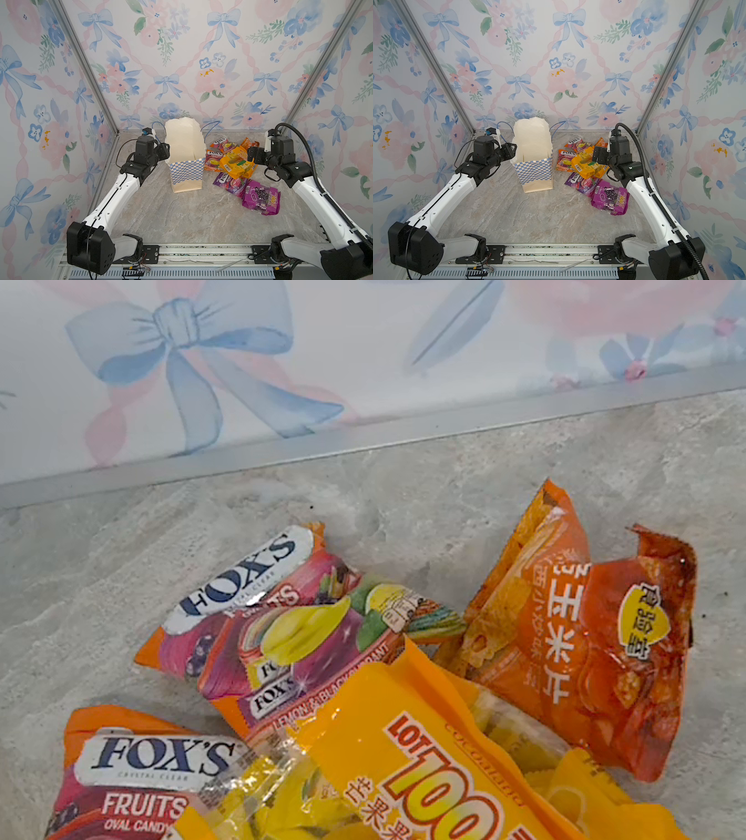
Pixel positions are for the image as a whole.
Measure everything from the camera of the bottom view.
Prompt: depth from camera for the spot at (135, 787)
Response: Maybe 36.5 cm.

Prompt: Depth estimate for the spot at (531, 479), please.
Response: Maybe 47.9 cm.

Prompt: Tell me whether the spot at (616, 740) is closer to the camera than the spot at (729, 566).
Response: Yes.

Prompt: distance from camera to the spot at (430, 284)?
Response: 49.0 cm from the camera.

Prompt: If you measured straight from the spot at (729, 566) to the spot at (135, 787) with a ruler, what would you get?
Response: Close to 33.9 cm.

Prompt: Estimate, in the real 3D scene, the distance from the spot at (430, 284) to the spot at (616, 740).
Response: 29.3 cm or so.

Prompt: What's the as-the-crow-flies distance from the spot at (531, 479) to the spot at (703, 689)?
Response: My estimate is 16.5 cm.

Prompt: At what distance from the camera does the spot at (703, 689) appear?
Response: Close to 37.8 cm.

